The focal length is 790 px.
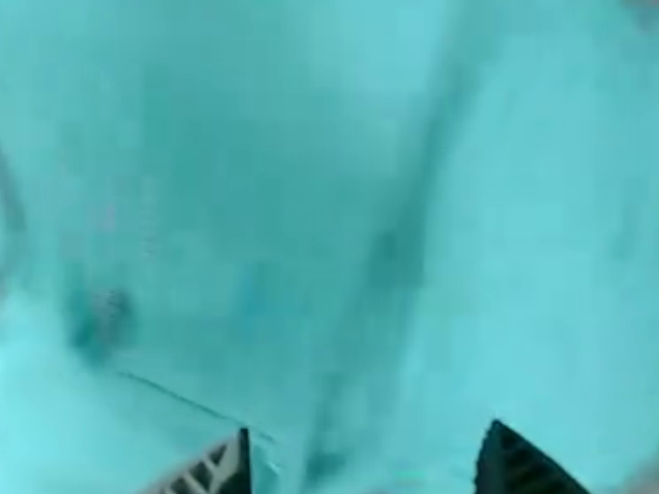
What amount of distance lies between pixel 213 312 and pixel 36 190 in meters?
0.048

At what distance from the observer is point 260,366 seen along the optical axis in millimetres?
176

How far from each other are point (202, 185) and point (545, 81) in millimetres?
76

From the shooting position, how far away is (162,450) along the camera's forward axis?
177 millimetres

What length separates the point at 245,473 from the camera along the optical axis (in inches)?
4.63

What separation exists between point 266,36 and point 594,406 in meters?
0.107

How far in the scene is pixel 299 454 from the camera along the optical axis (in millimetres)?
176

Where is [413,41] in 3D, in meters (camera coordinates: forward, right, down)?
(0.172, 0.018, -0.043)

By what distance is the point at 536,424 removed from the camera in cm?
17.3

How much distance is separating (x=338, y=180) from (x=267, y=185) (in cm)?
1.5

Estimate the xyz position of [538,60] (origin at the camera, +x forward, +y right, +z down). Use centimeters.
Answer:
(17.2, 4.4, -3.9)

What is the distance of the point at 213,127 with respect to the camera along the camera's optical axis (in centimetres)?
17.5

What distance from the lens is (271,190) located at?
0.175m

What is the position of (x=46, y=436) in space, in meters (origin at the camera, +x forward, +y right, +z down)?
(0.178, -0.065, 0.044)

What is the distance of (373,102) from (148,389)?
0.081m

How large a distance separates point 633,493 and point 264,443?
82 mm

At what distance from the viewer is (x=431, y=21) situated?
0.565ft

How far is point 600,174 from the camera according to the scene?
0.563 ft
